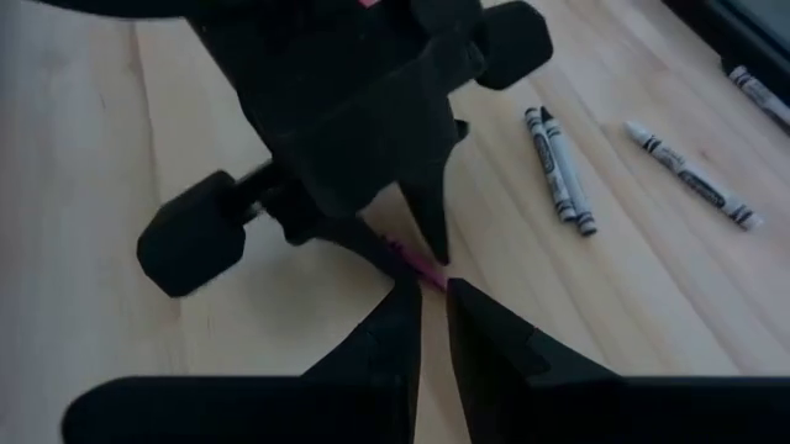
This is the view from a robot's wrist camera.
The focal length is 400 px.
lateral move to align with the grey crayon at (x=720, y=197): right by 17.0cm
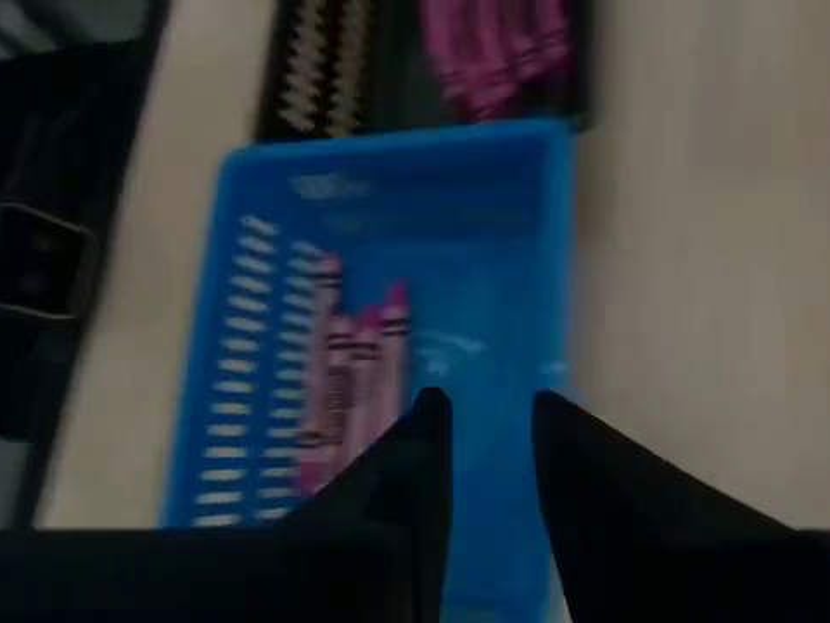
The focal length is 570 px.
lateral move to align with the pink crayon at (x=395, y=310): left by 2.9cm
